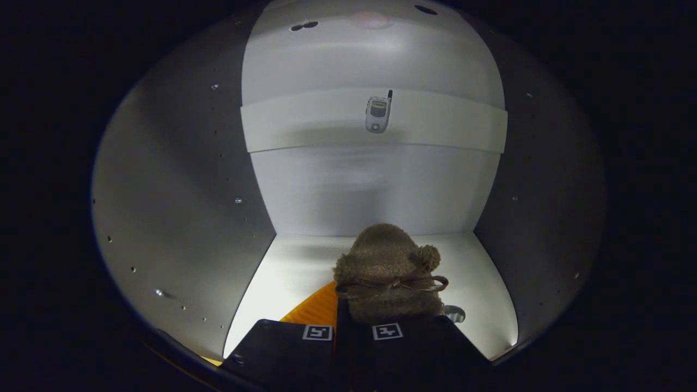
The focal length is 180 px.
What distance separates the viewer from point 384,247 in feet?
0.454

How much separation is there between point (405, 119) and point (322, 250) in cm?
22.5

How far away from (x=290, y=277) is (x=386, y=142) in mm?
222

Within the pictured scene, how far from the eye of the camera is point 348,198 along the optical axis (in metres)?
0.236

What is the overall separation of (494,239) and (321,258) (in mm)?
258

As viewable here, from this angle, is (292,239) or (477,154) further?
(292,239)

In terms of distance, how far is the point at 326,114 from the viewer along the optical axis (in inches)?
6.80

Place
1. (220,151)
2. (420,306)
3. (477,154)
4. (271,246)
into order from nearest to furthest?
(420,306)
(220,151)
(477,154)
(271,246)

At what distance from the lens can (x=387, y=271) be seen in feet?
0.368

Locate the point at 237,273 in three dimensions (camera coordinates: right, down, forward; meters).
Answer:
(-0.138, 0.097, 0.166)

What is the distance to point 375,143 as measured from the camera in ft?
0.625

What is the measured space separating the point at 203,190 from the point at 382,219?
0.228m

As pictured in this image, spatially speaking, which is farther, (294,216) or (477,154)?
(294,216)

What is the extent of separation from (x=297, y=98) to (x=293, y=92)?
1.1cm

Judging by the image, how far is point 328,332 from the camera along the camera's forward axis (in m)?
0.059

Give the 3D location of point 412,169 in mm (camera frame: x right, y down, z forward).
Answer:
(72, -48, 206)

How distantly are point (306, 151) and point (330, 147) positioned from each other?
0.099 feet

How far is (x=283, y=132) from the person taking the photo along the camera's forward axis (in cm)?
18.5

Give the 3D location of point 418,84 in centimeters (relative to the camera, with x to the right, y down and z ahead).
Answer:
(7.2, -15.0, 14.5)

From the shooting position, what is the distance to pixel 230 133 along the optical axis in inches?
6.16

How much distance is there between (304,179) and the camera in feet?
0.729

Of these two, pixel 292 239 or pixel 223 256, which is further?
pixel 292 239

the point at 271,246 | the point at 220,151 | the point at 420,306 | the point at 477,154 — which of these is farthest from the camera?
the point at 271,246
